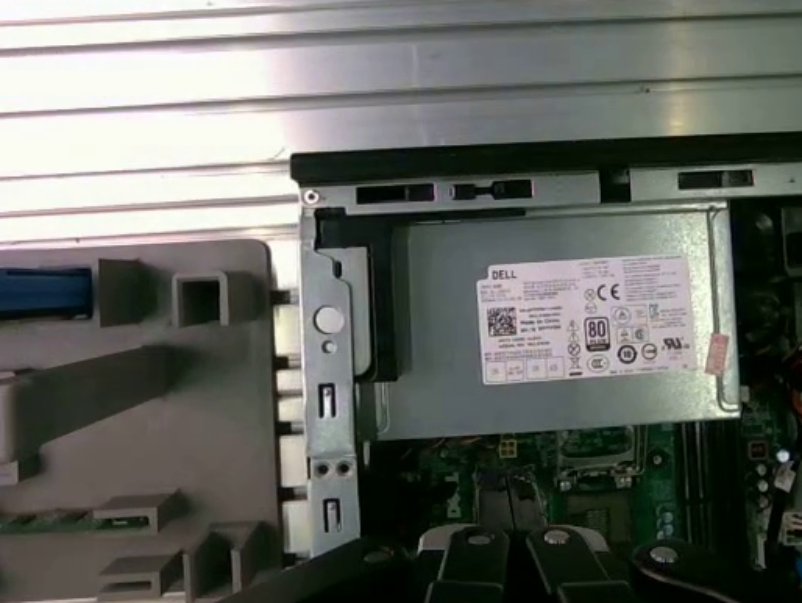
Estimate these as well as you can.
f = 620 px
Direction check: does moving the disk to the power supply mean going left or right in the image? right
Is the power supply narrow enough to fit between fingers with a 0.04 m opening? no
